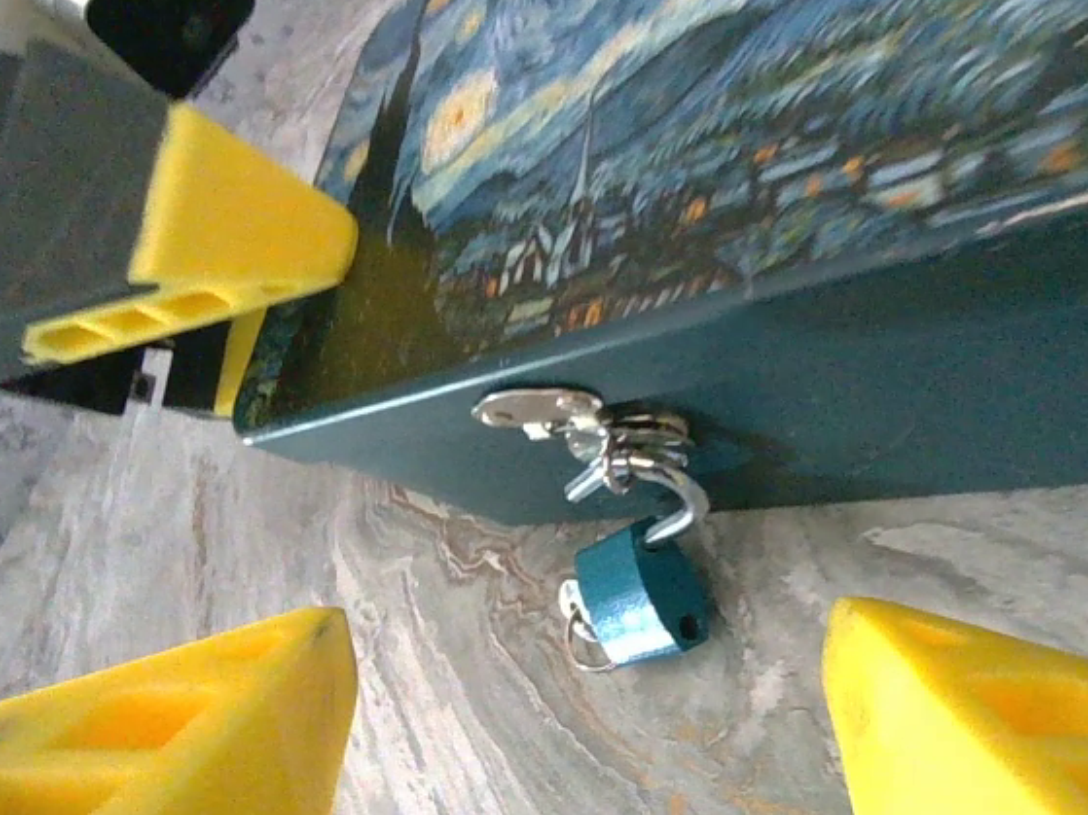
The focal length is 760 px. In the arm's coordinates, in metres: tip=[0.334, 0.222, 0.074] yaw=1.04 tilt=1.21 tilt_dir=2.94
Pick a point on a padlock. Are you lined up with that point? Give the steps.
Padlock: pixel (645, 600)
Going straight down, the gripper lands at: (815, 715)
Error right in the image ≈ -0.021 m
Error up in the image ≈ 0.020 m
Image right, in the arm's axes = (cos(yaw), sin(yaw)) = (cos(1.04), sin(1.04)) = (0.506, 0.862)
Image up, in the arm's axes = (-sin(yaw), cos(yaw)) = (-0.862, 0.506)
Move = error right × image right + error up × image up = -0.021 × (0.506, 0.862) + 0.020 × (-0.862, 0.506) = (-0.028, -0.008) m
Goal = tip + move = (0.334, 0.222) + (-0.028, -0.008) = (0.306, 0.214) m
Distance to move = √((-0.028)² + (-0.008)²) = 0.029 m
Lined up (within 0.02 m)? 0.029 ≥ 0.02, so no
